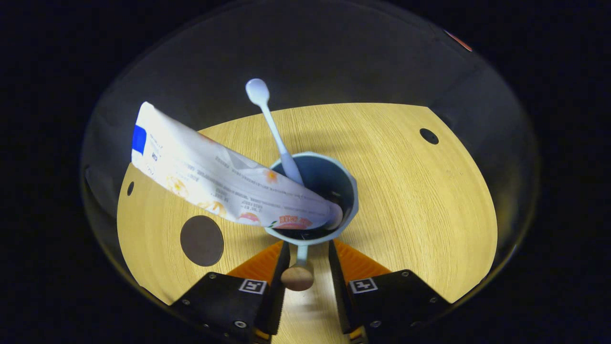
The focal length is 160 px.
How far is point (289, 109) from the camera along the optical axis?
0.311 m

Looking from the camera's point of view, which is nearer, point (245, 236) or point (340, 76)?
point (245, 236)

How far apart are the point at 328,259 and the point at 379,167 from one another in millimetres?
175

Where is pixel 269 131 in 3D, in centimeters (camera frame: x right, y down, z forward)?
(-7.1, -9.7, 27.6)

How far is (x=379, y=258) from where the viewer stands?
158 mm

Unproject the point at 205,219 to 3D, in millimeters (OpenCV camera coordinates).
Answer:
(-157, 75, 190)

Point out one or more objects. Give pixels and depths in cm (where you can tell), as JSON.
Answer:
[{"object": "pale blue cup", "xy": [352, 193]}, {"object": "white toothbrush", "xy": [269, 119]}, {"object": "wooden table", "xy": [420, 205], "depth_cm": 19.1}, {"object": "tabletop", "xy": [428, 136], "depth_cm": 26.8}, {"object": "dark round coaster", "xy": [202, 240], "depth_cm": 17.2}, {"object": "white toothpaste tube", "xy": [224, 179]}]

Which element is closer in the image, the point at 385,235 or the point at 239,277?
the point at 239,277

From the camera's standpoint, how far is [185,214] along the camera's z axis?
19.2 cm

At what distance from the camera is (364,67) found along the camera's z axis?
0.204 m

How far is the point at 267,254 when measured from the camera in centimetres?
11.3

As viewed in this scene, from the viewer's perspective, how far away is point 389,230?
0.178 metres

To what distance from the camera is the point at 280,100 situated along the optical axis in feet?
0.916

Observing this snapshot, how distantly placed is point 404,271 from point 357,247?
0.368 feet

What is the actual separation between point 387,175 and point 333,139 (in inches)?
4.56

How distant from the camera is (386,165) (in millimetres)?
231

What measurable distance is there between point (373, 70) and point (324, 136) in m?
0.192

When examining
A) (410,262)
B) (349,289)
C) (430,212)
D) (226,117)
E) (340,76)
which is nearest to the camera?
(349,289)
